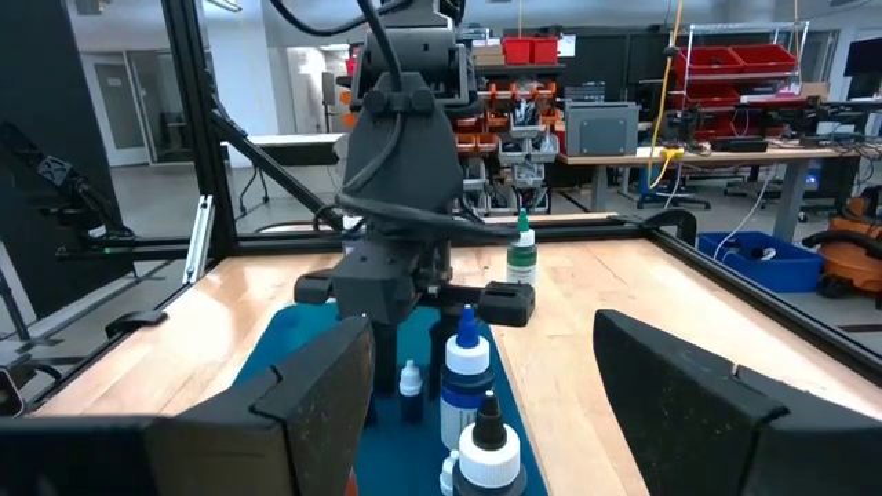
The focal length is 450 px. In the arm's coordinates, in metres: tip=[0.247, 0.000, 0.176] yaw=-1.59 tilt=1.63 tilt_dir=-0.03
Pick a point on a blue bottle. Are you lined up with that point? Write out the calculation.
Blue bottle: at (466, 374)
Spot straight below the gripper: below the picture
Gap right in the picture: about 0.000 m
Gap up in the picture: about 0.136 m
Picture right, in the arm's axes = (cos(yaw), sin(yaw)) = (cos(-1.59), sin(-1.59)) = (-0.019, -1.000)
Picture up, in the arm's axes = (-sin(yaw), cos(yaw)) = (1.000, -0.019)
Move = gap right * picture right + gap up * picture up = 0.000 * (-0.019, -1.000) + 0.136 * (1.000, -0.019) = (0.136, -0.003) m
New position = tip + move = (0.247, 0.000) + (0.136, -0.003) = (0.383, -0.003) m
Length of the move = sqrt(0.136^2 + (-0.003)^2) = 0.136 m
Lined up (within 0.02 m)? 0.136 >= 0.02, so no
